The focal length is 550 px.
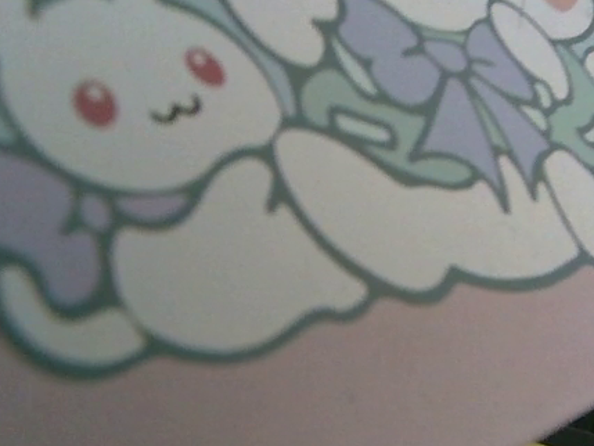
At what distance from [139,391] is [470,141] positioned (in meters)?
0.04

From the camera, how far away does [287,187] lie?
0.05m

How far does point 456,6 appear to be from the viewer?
0.216 ft

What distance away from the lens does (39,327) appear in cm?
4.0

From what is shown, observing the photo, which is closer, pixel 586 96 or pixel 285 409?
pixel 285 409

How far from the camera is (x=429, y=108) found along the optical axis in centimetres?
6.0

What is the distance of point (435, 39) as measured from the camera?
0.207ft

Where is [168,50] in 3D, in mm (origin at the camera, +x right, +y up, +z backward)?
(-12, 15, -50)

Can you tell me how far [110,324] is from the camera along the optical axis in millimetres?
42

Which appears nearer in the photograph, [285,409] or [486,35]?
[285,409]

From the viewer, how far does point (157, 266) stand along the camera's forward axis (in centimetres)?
4.4

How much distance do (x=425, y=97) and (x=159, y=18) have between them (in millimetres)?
29

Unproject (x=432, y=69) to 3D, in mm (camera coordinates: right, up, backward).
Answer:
(15, 17, -62)

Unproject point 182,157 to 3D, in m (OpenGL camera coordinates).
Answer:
(-0.010, 0.006, -0.048)

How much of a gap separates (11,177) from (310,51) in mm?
30

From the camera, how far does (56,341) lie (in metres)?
0.04

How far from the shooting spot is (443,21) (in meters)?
0.06

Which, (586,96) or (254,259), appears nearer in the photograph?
(254,259)

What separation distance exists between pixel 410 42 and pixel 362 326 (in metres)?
0.03
